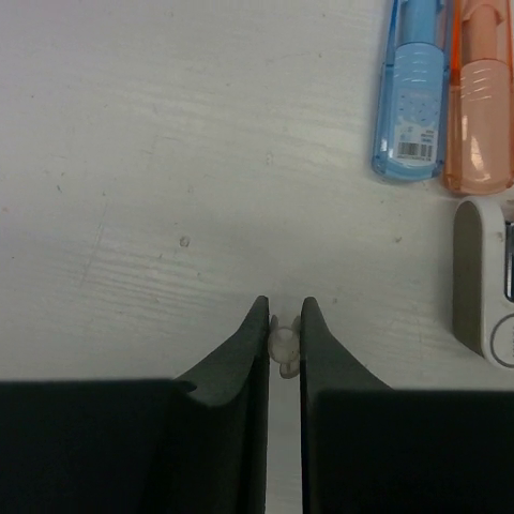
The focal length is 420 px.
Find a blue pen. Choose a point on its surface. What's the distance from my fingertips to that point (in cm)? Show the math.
Where the fingertips would meet: pixel (284, 329), depth ≈ 14.8 cm
Blue pen: pixel (409, 150), depth ≈ 15.3 cm
Forward = object depth - fingertip depth = 15.3 - 14.8 = 0.5 cm
Right of the fingertips ≈ 4.6 cm
Down from the fingertips ≈ -6.5 cm
Straight-line distance = √(forward² + right² + down²) = √(0.5² + 4.6² + (-6.5)²) = 8.0 cm
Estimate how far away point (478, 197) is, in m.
0.154
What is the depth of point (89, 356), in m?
0.168
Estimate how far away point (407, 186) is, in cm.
16.8
